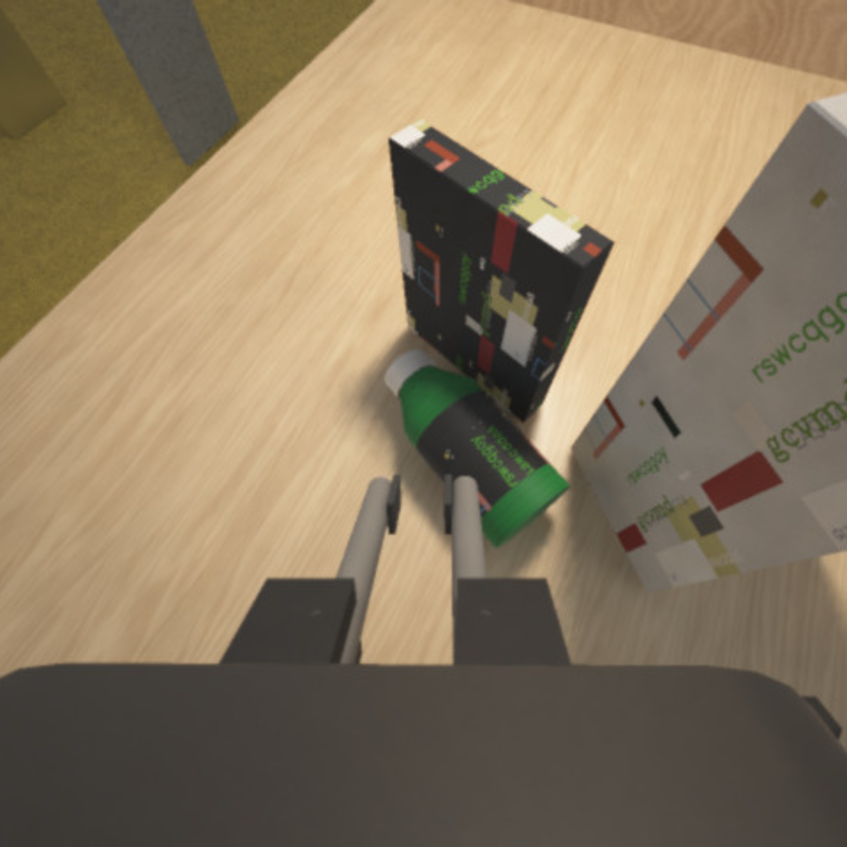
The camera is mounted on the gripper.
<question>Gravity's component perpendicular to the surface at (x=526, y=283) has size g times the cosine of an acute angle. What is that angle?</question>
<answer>90°.</answer>
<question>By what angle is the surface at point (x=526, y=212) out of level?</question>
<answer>0°.</answer>
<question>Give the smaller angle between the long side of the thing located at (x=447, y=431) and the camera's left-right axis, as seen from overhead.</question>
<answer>54°.</answer>
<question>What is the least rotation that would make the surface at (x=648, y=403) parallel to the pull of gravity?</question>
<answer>0°.</answer>
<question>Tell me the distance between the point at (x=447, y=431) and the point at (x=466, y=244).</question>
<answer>9 centimetres.</answer>
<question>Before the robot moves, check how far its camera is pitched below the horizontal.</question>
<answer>65°.</answer>
